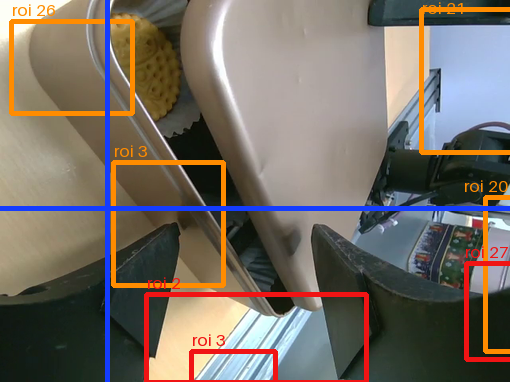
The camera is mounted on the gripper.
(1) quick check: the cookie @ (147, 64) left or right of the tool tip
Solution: left
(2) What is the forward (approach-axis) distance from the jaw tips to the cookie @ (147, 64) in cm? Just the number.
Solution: 5.6
